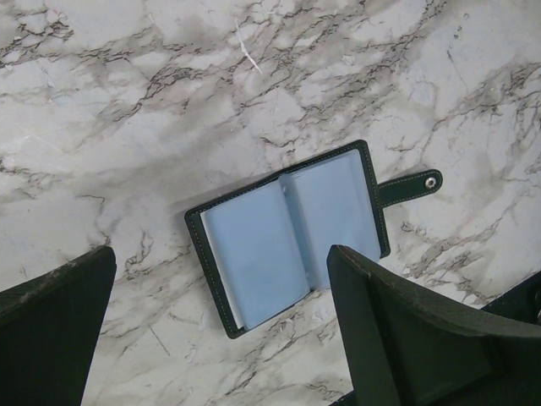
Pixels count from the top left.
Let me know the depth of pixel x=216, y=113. 254 millimeters.
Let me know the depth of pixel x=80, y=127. 222 millimeters.
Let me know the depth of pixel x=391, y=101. 307 millimeters.
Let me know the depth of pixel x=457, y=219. 355 millimeters.
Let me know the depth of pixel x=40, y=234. 222 millimeters.
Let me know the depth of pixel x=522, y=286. 406 millimeters.
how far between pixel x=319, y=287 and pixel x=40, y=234 204 millimeters.
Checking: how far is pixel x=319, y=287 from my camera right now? 293 millimeters.
